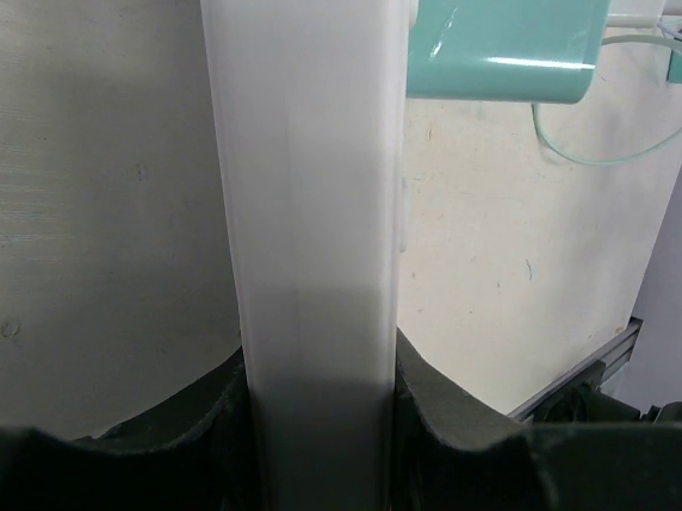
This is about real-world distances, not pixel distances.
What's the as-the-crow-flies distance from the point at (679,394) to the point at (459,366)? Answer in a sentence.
The direct distance between the point at (679,394) and the point at (459,366) works out to 60.9 centimeters.
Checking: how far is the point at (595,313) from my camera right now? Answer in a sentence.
The range from the camera to the point at (595,313) is 50.4 centimeters.
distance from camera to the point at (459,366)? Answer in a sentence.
The point at (459,366) lies at roughly 28.9 centimeters from the camera.
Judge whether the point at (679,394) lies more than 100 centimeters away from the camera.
no
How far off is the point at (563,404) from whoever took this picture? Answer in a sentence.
Along the camera's viewing axis, the point at (563,404) is 47.4 centimeters out.
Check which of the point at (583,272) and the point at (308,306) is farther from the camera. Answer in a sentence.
Comparing the point at (308,306) and the point at (583,272), the more distant object is the point at (583,272).
